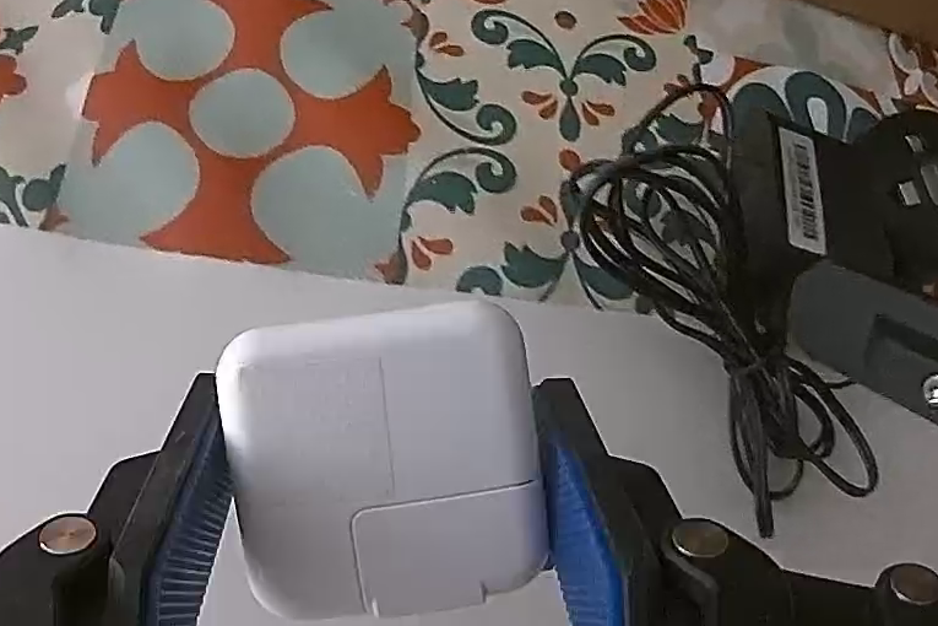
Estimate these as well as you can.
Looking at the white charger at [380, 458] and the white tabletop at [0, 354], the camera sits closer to the white charger.
